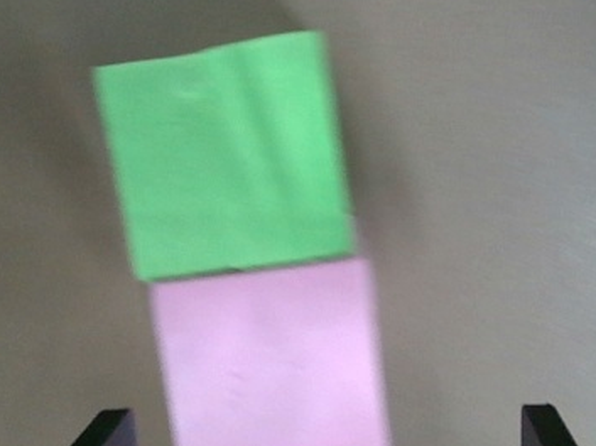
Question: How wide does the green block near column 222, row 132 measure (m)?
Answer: 0.060

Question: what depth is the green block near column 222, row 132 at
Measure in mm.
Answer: 171

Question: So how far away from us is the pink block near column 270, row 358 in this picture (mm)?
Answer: 184

